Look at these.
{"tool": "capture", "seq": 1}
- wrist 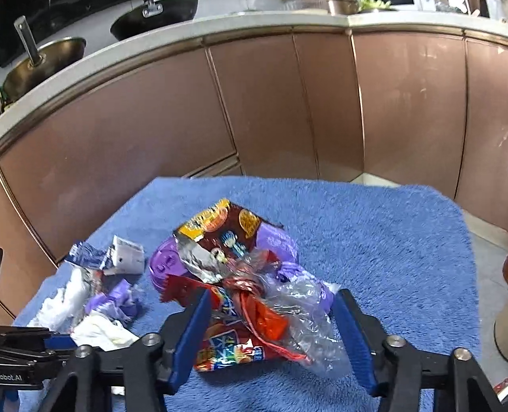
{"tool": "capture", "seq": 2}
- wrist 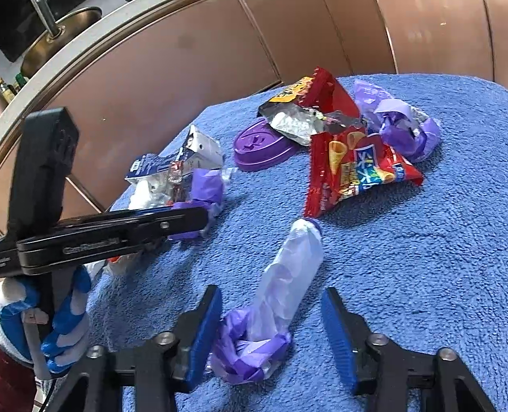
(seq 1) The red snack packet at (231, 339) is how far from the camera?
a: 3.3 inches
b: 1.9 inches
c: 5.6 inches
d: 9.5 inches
c
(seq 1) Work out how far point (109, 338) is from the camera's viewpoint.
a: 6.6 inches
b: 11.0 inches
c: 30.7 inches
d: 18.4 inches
a
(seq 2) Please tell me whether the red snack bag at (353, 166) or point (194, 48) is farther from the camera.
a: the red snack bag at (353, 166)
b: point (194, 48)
b
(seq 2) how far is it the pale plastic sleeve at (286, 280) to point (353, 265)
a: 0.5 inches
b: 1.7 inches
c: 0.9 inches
b
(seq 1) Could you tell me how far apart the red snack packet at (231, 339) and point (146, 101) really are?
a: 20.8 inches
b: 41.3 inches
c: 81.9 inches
a
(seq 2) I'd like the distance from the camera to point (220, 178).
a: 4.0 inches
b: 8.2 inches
b
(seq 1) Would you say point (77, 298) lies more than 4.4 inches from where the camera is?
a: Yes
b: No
a
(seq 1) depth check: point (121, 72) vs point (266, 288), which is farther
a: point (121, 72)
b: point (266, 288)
a
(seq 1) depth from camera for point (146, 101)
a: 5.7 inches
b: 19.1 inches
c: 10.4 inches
b
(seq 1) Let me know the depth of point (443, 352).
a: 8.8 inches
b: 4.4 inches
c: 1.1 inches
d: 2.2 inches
b
